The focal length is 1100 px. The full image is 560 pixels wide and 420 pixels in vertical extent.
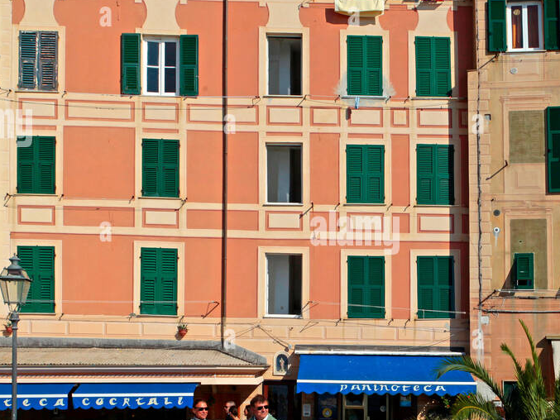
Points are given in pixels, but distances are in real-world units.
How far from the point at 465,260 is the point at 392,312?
2.61 meters

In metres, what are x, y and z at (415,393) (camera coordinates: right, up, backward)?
(3.69, -4.99, -29.62)

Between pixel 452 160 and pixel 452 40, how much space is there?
3609mm

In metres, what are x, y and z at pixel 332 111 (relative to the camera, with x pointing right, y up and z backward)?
(1.54, 2.89, -32.43)

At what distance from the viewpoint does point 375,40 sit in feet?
107

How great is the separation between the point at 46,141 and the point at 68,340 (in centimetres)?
569

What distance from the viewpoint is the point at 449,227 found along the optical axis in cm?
3198

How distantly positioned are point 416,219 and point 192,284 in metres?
6.77

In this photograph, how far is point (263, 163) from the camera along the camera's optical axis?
32.2 m

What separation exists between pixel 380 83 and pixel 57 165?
9645 mm

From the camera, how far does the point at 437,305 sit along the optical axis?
104 ft

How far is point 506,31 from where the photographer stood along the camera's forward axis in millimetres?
31994

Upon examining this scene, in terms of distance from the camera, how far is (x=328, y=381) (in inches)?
1165

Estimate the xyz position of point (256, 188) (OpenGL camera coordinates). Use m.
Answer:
(-0.69, 0.63, -32.06)

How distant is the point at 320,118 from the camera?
32.4m

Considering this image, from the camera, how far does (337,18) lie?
32.9 metres

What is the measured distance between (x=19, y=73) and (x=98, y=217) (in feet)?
15.4

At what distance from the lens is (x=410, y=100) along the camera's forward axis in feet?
107
